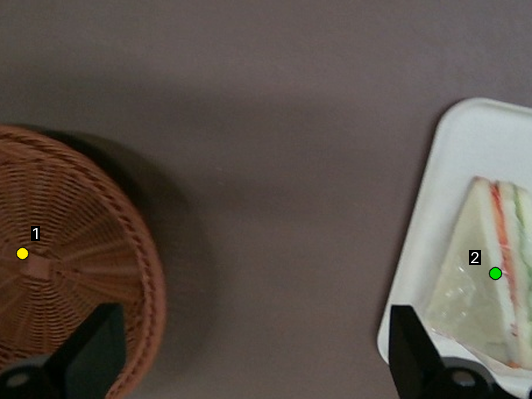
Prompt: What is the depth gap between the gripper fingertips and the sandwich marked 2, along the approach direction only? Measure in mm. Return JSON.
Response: {"value_mm": 201}

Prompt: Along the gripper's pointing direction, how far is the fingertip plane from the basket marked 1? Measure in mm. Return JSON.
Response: {"value_mm": 278}

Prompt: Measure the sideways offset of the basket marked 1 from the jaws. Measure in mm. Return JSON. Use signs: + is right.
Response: {"right_mm": -259}

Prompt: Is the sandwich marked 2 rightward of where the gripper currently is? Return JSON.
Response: {"value": true}

